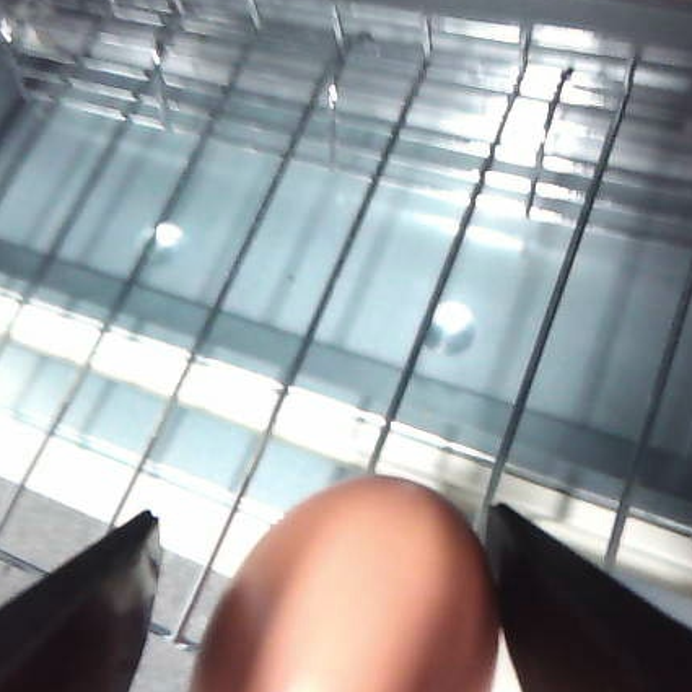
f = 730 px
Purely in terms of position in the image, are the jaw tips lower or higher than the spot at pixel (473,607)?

higher

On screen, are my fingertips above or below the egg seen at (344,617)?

above

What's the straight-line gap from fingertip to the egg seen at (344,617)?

around 29 mm

